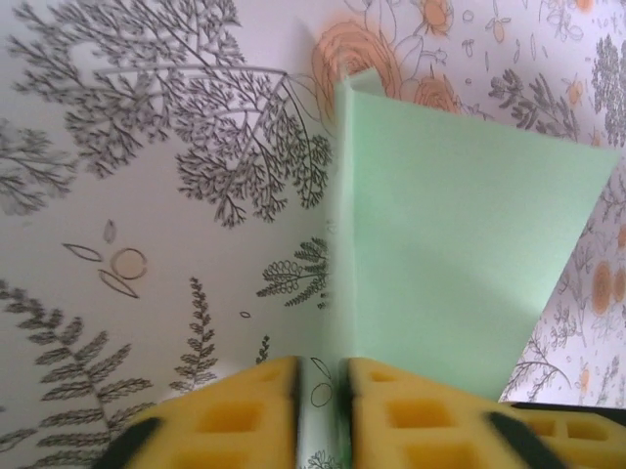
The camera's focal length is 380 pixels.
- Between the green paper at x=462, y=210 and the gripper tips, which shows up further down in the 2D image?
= the gripper tips
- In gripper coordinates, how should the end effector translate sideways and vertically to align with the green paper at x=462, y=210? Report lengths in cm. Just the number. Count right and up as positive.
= [4.6, 2.5]
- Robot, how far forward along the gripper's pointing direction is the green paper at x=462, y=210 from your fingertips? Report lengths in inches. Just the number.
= 1.8
